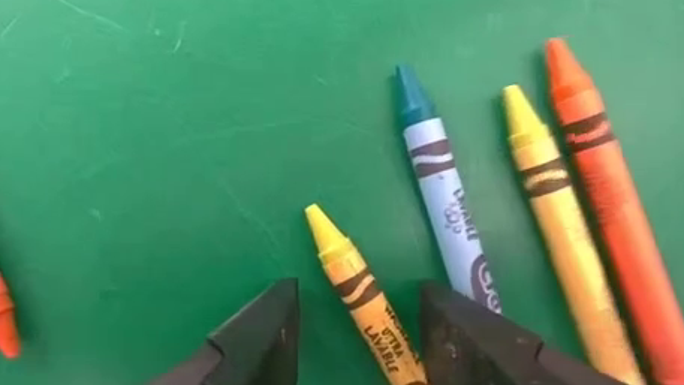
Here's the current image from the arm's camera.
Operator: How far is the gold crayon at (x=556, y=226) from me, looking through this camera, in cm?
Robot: 10.6 centimetres
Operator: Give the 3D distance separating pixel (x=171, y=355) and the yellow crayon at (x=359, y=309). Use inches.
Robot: 1.8 inches
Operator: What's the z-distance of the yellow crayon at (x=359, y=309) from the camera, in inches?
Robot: 4.0 inches
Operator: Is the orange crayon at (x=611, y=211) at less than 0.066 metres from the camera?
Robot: no
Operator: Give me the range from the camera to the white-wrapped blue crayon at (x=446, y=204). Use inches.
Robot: 4.1 inches
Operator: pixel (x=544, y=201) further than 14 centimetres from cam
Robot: no
